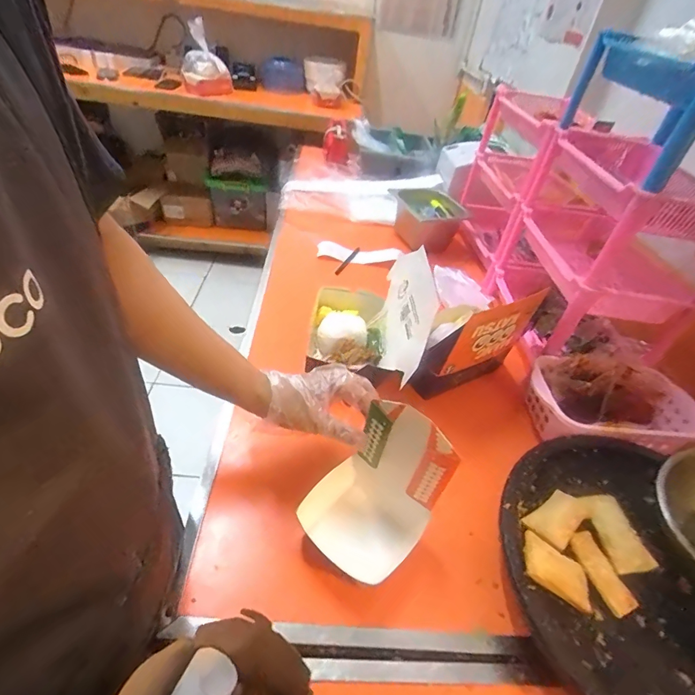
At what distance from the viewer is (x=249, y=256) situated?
7.338ft

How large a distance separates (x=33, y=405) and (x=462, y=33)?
242.4 cm

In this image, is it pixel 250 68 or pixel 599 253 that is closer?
pixel 599 253

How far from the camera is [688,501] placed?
509 mm

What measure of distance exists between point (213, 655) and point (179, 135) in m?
2.43

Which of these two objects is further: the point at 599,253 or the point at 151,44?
the point at 151,44

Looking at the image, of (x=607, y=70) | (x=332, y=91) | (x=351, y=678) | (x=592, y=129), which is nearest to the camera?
(x=351, y=678)

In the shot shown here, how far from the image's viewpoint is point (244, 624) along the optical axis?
0.32m

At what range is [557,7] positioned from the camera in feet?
3.67

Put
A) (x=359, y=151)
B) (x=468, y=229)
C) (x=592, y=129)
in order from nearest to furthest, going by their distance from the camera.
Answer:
(x=592, y=129) < (x=468, y=229) < (x=359, y=151)

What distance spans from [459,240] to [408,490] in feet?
2.56

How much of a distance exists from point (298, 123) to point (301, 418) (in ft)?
6.34

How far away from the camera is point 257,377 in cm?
46.7

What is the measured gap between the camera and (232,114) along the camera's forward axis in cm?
213.2

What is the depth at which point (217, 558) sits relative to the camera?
1.662 ft

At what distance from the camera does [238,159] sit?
217.6 cm

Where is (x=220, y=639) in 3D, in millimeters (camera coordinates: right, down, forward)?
(-99, 229, 330)

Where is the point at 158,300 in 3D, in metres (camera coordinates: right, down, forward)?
(-0.197, -0.049, 0.440)

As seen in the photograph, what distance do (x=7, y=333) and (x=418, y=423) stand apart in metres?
0.36

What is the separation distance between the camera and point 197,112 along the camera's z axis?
2.10 metres

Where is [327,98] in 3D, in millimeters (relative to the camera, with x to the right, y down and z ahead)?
(-88, -1124, 1903)

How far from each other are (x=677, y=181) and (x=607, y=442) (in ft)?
1.52

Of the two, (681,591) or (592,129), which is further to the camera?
(592,129)
